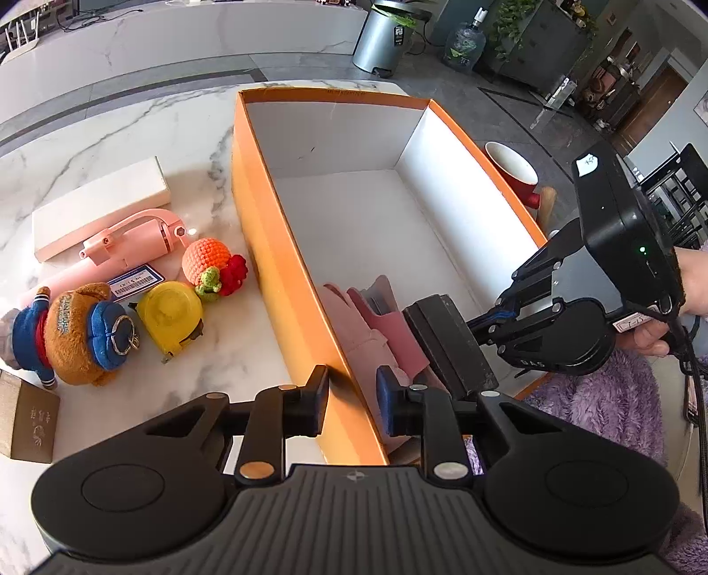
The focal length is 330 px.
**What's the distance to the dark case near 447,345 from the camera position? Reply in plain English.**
From the viewpoint of this photo, the dark case near 447,345 is 0.218 m away.

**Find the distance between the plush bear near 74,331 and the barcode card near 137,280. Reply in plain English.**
As the crow flies, the plush bear near 74,331 to the barcode card near 137,280 is 0.079 m.

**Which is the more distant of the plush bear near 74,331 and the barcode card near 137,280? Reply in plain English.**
For the plush bear near 74,331 versus the barcode card near 137,280, the deeper object is the barcode card.

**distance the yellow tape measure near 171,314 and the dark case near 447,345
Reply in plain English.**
The estimated distance from the dark case near 447,345 to the yellow tape measure near 171,314 is 0.204 m.

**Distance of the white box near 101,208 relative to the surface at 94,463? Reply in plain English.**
The estimated distance from the white box near 101,208 to the surface at 94,463 is 0.283 m.

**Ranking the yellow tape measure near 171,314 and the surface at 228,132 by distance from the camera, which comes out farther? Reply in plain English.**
Checking the yellow tape measure near 171,314 against the surface at 228,132, the farther from the camera turns out to be the surface at 228,132.

